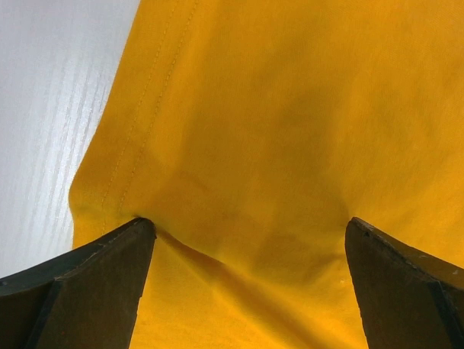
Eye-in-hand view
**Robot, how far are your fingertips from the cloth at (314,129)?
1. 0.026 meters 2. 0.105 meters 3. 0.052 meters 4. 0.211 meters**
3

